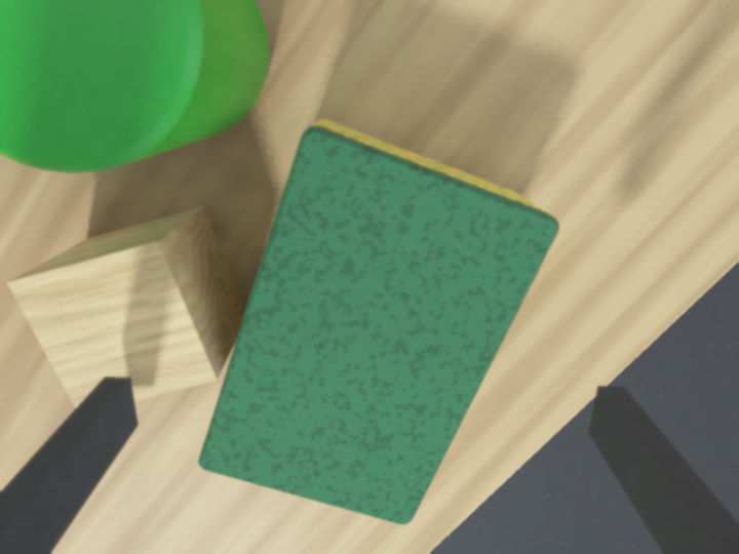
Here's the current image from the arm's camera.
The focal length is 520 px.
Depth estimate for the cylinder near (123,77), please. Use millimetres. The camera is 73 millimetres from the cylinder near (123,77).
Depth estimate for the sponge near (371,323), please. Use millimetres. The camera is 118 millimetres from the sponge near (371,323).
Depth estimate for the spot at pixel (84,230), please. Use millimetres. The camera is 141 millimetres from the spot at pixel (84,230).
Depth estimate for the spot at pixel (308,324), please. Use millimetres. The camera is 118 millimetres from the spot at pixel (308,324).
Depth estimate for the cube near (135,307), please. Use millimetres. The camera is 112 millimetres from the cube near (135,307).
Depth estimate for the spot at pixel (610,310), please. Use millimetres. The camera is 152 millimetres from the spot at pixel (610,310).
